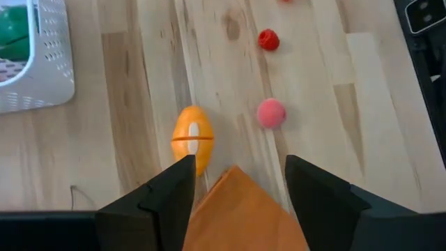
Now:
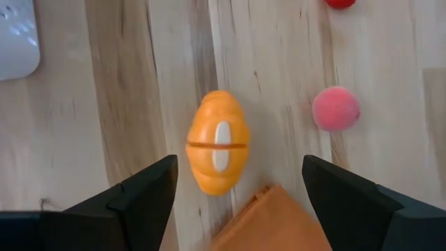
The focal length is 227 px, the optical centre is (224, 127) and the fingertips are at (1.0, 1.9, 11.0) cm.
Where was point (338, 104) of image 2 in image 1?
[273, 109]
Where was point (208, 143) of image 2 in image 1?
[184, 137]
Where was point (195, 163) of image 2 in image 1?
[177, 151]
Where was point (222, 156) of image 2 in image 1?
[194, 144]
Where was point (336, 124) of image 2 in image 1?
[273, 122]
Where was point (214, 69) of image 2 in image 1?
[188, 92]
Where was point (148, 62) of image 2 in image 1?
[144, 90]
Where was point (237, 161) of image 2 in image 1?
[205, 148]
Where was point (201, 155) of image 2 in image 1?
[180, 145]
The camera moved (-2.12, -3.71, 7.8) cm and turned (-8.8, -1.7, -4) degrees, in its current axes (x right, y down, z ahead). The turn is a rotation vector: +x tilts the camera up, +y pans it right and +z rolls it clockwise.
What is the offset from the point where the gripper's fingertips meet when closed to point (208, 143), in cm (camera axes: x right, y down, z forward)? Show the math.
Same point in image 1: (184, 137)
Lens distortion: small
With the camera's turn undone = (184, 137) rotated by (8.8, 1.7, 4) degrees = (191, 99)
Shift in y = 99 - 143 = -44 px
Pixels from centre = 99 - 127 = -28 px
Depth = (focal length × move down - pixels from centre × move ahead) / shift = (227 × (-3.71) - (-28) × 7.8) / (-44) = (-842.17 - (-218.4)) / (-44) = -623.77 / (-44) = 14.2 cm
Right of the camera = (x - centre x) × depth / focal length = (208 - 224) × 14.2 / 227 = -1.0 cm
Down from the camera = (y - centre y) × depth / focal length = (143 - 127) × 14.2 / 227 = 1.0 cm
From the fingertips = (right, down, depth) - fingertips = (-1.0, 1.0, 14.2) - (1.0, 1.9, 11.0) = (-2.0, -0.9, 3.2) cm
Is that point where the fingertips would close? no
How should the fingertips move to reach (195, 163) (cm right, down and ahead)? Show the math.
Same point in image 1: (177, 151)
Lens distortion: small
With the camera's turn undone = (177, 151) rotated by (8.8, 1.7, 4) degrees = (184, 113)
Shift in y = 113 - 163 = -50 px
Pixels from centre = 113 - 127 = -14 px
Depth = (focal length × move down - pixels from centre × move ahead) / shift = (227 × (-3.71) - (-14) × 7.8) / (-50) = (-842.17 - (-109.2)) / (-50) = -732.97 / (-50) = 14.7 cm
Right of the camera = (x - centre x) × depth / focal length = (195 - 224) × 14.7 / 227 = -1.9 cm
Down from the camera = (y - centre y) × depth / focal length = (163 - 127) × 14.7 / 227 = 2.3 cm
From the fingertips = (right, down, depth) - fingertips = (-1.9, 2.3, 14.7) - (1.0, 1.9, 11.0) = (-2.9, 0.4, 3.7) cm
Is that point where the fingertips would close? no
